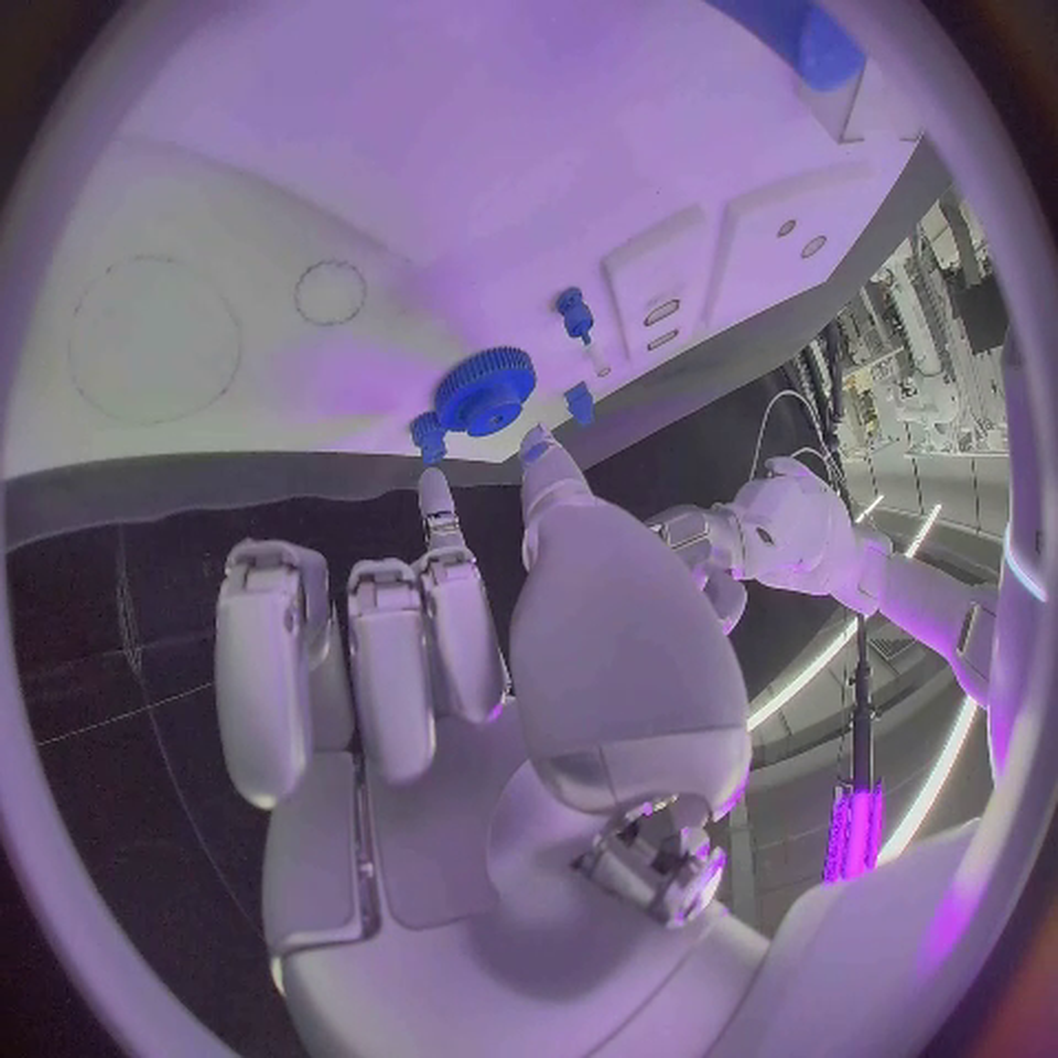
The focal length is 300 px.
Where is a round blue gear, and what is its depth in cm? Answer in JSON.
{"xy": [486, 391], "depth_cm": 14.9}
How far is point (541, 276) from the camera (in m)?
0.106
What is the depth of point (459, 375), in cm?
14.1
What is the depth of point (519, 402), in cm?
16.5
